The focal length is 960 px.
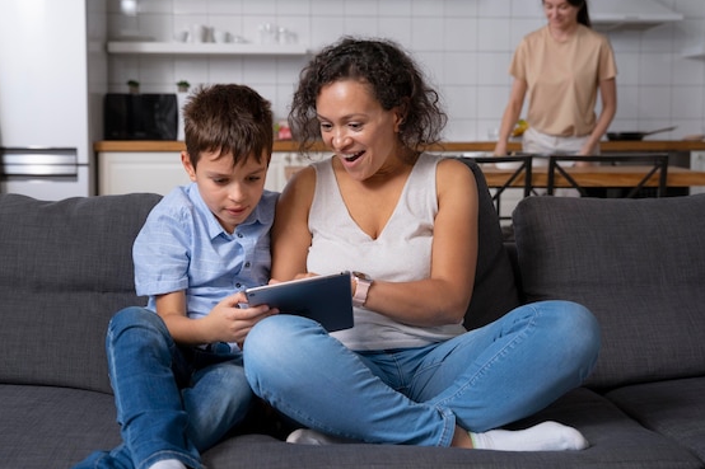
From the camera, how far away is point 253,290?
164 centimetres

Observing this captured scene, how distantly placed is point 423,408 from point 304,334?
0.25 metres

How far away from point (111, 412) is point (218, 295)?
31 cm

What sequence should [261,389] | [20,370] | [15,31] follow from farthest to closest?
[15,31] > [20,370] > [261,389]

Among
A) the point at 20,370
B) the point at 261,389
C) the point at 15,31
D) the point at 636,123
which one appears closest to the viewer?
the point at 261,389

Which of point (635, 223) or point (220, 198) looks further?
point (635, 223)

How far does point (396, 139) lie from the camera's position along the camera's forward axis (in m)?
2.03

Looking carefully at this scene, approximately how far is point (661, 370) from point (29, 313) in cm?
137

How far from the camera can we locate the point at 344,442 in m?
1.70

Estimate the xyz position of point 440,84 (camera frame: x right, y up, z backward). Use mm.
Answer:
(524, 889, -5666)

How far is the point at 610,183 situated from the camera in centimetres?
370

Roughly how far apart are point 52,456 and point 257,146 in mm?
670

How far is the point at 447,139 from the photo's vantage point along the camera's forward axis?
565 cm

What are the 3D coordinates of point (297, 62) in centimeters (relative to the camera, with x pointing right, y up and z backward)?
(-32, 100, -557)

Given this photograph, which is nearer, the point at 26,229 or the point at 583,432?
the point at 583,432

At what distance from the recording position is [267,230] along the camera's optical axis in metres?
1.97

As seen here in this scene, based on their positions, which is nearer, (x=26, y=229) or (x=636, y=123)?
(x=26, y=229)

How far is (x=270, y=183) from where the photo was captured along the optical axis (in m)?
5.06

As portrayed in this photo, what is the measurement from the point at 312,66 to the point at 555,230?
0.69 metres

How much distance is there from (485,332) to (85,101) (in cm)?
364

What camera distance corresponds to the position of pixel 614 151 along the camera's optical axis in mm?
5252

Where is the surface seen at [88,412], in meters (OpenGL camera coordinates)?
(-0.50, -0.34, -1.80)

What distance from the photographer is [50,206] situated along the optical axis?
85.5 inches
